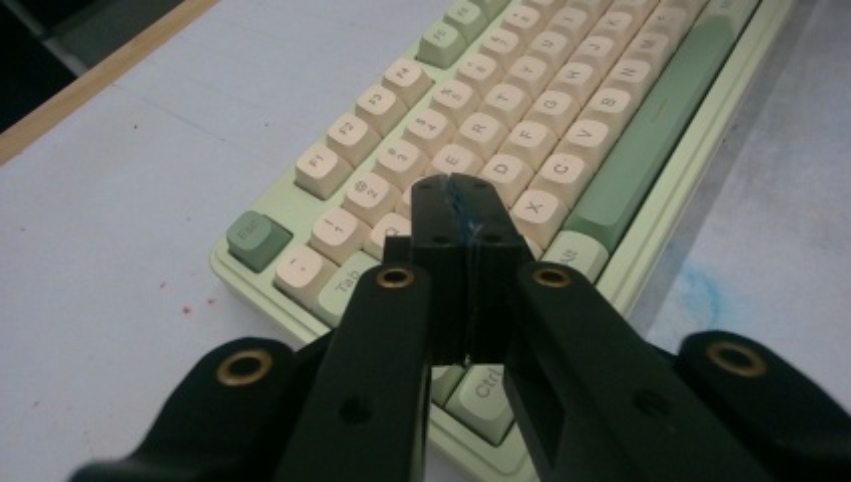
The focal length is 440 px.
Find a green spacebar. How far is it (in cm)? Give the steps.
Location: (605, 211)
Opposite edges: (635, 118), (675, 144)
Span in pixels = √((675 − 635)² + (144 − 118)²) = 48 px
Real span ≈ 1.7 cm
Depth = focal length × real span ÷ span in pixels = 440 × 1.7 ÷ 48 = 15.6 cm
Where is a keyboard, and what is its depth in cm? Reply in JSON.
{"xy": [558, 97], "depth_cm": 17.3}
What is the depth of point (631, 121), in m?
0.163
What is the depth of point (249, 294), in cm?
15.9
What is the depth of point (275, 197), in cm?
17.9
